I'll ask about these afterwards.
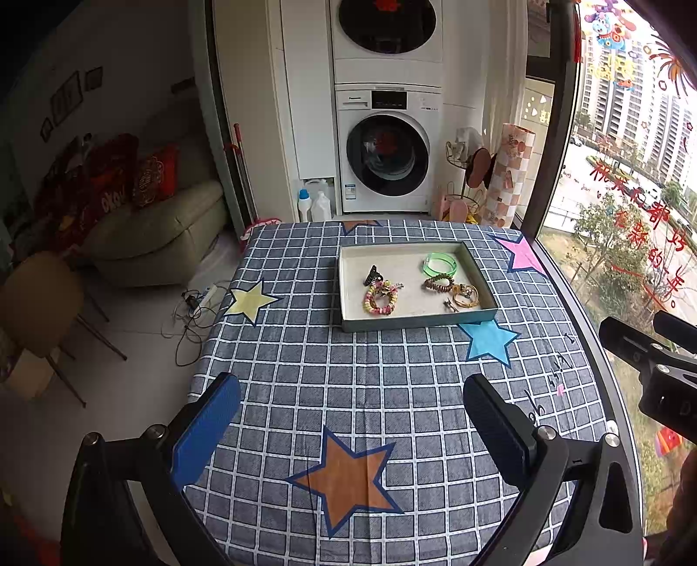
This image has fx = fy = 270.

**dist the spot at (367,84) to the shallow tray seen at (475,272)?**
Roughly 1.241 m.

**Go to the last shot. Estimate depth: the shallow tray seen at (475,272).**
Its depth is about 0.531 m.

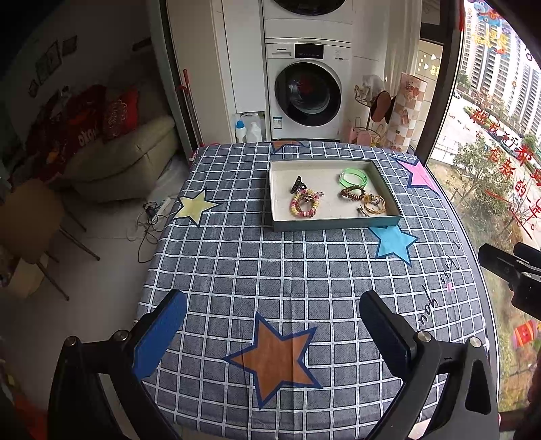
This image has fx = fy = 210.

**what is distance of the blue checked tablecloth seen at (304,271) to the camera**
I'd estimate 0.377 m.

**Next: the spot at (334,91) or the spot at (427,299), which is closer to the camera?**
The spot at (427,299) is nearer.

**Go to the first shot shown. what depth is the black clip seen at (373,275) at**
About 0.530 m from the camera.

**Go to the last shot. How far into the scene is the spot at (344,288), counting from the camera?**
Roughly 0.348 m.

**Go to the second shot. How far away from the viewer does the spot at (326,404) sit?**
Approximately 0.235 m.

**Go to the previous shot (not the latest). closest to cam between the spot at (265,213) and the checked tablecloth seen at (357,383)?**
The checked tablecloth seen at (357,383) sits closer.

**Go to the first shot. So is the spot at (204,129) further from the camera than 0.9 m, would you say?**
yep

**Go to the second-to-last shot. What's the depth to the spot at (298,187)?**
Approximately 1.527 m.

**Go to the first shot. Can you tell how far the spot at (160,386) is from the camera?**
The depth is 0.961 m.

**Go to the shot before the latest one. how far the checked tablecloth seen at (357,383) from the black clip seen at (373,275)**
Roughly 0.220 m.

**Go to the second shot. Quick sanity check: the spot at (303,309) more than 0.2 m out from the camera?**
yep

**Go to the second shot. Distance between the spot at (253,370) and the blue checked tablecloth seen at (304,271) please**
Straight line: 0.198 m.

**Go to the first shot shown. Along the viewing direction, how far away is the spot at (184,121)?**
Somewhere near 1.189 m.

